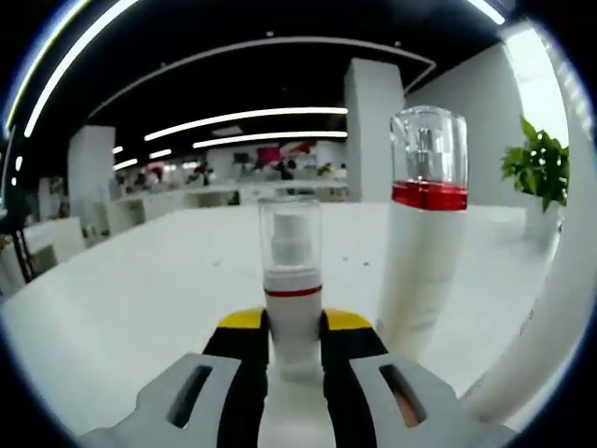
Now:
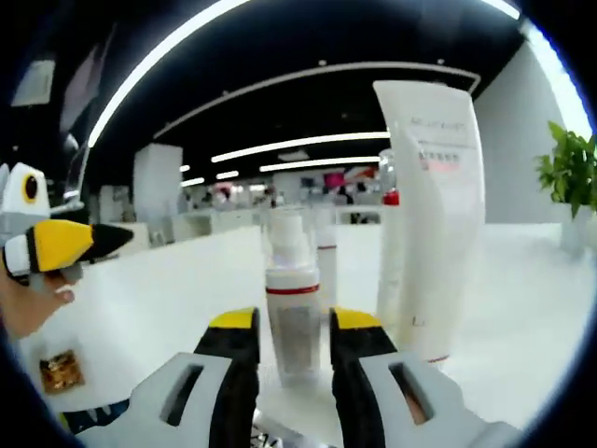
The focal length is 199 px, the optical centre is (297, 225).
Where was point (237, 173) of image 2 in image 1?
[170, 151]
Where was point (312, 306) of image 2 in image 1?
moved
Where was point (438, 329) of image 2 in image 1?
moved
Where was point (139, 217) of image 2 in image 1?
[73, 208]
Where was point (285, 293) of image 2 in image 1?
moved
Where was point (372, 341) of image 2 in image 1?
on the gripper
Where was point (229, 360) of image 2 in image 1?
on the gripper
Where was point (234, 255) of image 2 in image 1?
[162, 253]
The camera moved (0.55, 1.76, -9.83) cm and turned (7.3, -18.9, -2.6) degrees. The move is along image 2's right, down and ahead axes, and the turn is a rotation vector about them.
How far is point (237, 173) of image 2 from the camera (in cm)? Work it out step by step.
Same point in image 1: (170, 151)
Lens distortion: too large to triangulate
Estimated depth ≈ 467.3 cm
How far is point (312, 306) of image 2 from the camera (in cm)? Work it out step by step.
Same point in image 1: it moved, so can't triangulate
Estimated depth ≈ 9.3 cm
